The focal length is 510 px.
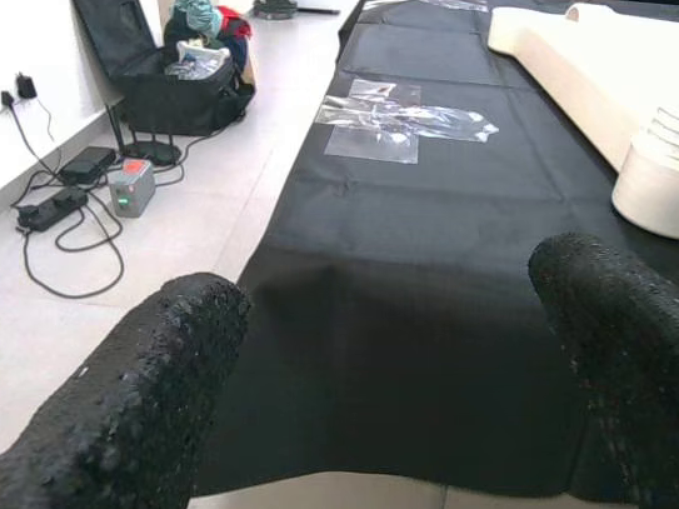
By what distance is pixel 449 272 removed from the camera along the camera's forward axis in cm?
25.7

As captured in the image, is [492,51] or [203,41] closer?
[492,51]

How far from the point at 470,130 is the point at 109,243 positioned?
114.3 centimetres

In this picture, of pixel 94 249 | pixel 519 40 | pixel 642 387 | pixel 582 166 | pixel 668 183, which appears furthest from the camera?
pixel 94 249

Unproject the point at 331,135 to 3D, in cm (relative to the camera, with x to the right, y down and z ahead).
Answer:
(-0.6, -8.8, 37.4)

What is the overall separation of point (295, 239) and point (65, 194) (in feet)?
4.471

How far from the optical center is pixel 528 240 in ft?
0.906

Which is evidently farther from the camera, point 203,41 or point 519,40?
point 203,41

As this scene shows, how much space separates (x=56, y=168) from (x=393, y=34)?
1.318 metres

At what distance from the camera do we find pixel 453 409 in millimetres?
271

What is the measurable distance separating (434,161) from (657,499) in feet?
0.987

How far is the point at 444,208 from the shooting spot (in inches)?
11.79

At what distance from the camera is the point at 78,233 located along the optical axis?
1335 millimetres

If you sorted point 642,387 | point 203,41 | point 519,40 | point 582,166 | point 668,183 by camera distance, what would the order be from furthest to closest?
point 203,41 → point 519,40 → point 582,166 → point 668,183 → point 642,387

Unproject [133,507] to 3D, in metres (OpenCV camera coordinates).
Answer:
(-0.025, 0.031, 0.063)

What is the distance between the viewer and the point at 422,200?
1.004ft

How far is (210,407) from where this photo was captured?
3.38 inches

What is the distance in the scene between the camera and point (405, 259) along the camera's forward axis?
261mm

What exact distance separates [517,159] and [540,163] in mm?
17

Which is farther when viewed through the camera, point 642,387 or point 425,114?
point 425,114

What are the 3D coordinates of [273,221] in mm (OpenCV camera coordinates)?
(-37, -18, 281)

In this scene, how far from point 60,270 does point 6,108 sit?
500 millimetres

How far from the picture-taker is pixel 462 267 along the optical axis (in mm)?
259
